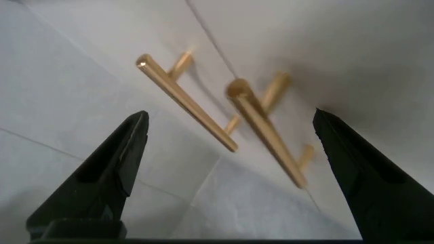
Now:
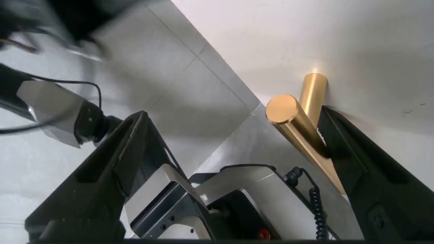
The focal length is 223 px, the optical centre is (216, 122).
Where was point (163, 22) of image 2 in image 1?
[55, 159]
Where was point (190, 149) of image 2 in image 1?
out of view
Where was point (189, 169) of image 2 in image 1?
out of view
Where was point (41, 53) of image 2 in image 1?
out of view
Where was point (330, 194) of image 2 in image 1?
out of view
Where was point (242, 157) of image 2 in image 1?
out of view
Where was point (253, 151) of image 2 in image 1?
out of view
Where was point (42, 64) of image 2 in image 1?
out of view
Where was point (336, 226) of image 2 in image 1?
out of view
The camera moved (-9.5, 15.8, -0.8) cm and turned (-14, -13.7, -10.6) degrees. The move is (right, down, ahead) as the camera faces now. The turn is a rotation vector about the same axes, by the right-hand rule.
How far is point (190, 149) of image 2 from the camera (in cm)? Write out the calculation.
Same point in image 1: out of view, so can't triangulate
Depth by eye ~ 93.3 cm
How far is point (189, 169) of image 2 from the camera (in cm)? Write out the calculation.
Same point in image 1: out of view, so can't triangulate
Depth by eye ~ 101.3 cm
